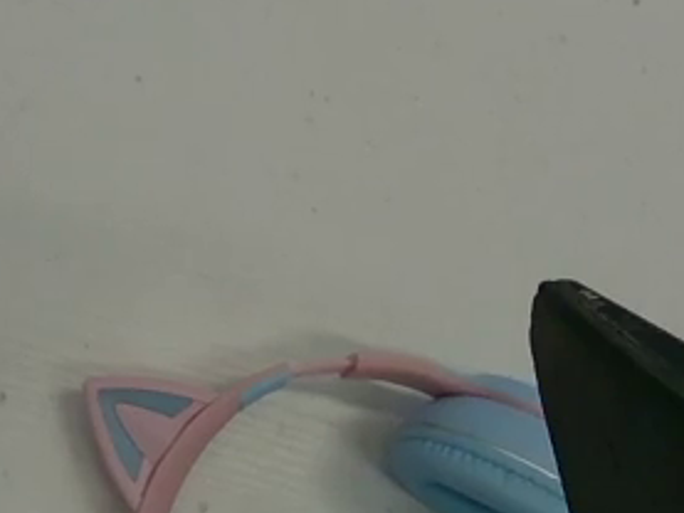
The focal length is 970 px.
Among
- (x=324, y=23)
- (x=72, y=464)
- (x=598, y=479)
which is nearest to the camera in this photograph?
(x=598, y=479)

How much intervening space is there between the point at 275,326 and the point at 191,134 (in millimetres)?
92

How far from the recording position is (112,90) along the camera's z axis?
0.410m

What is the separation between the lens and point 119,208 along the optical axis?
1.310 ft

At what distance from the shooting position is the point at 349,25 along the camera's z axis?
0.469 m

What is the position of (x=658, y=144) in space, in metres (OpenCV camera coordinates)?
(0.172, -0.062, 0.535)

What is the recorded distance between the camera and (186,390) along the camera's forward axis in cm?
38.8

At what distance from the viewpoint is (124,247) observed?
0.396 metres

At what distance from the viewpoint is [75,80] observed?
1.324 feet

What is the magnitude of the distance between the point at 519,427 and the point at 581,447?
0.261 meters

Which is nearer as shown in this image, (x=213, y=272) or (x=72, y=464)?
(x=72, y=464)

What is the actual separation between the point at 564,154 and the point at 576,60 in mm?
58

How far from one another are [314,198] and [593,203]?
0.515 ft

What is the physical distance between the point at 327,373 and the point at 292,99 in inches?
4.99

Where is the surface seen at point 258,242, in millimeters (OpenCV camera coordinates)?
(-37, -6, 422)

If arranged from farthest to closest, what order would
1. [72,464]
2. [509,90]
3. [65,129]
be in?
[509,90]
[65,129]
[72,464]

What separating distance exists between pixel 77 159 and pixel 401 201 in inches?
5.98

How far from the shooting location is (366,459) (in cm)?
42.0

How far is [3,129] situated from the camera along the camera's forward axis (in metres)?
0.386

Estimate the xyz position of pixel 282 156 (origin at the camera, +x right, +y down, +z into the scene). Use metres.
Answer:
(-0.027, -0.046, 0.437)

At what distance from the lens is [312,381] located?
41.8 centimetres

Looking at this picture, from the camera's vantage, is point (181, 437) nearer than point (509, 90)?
Yes

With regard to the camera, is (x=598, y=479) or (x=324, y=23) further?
(x=324, y=23)
